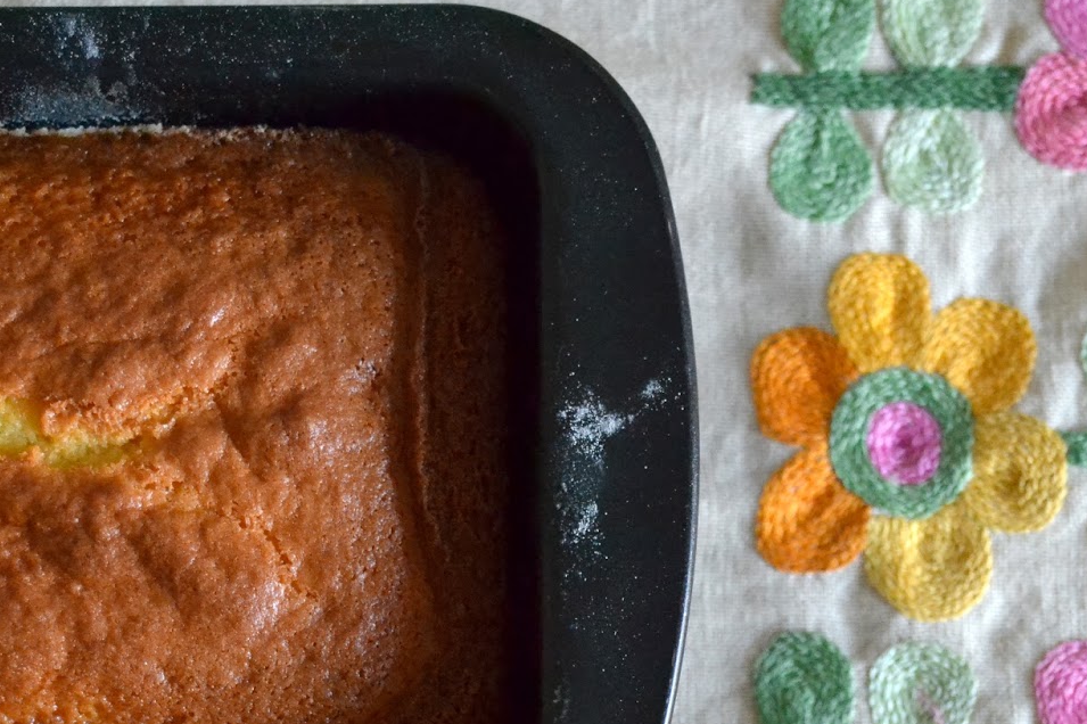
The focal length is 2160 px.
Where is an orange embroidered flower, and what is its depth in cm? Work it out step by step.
Position in the image: (904, 439)
Opposite edges: (874, 257), (929, 618)
Size in the image = √((929 - 874)² + (618 - 257)²) = 365 px
True size ≈ 5.7 cm
Distance = focal length · true size / size in the image = 2160 · 5.7 / 365 = 33.7 cm
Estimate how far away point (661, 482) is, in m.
0.283
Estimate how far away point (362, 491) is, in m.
0.288
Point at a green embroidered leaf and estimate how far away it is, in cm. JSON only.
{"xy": [805, 697], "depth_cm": 33.2}
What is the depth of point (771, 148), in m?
0.340
